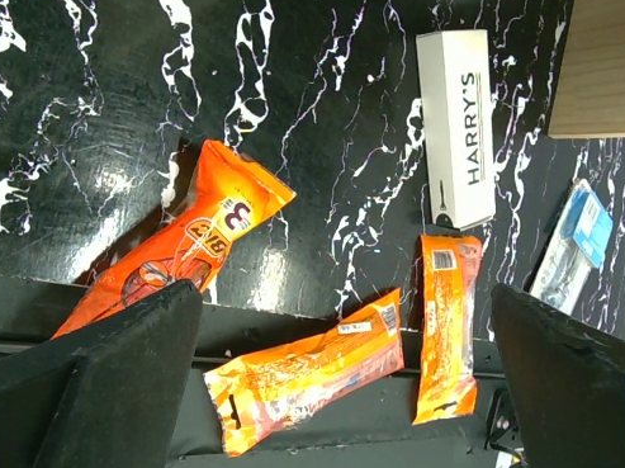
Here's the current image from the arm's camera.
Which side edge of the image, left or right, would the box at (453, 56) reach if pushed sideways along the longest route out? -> Left.
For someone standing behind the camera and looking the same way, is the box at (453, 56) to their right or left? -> Right.
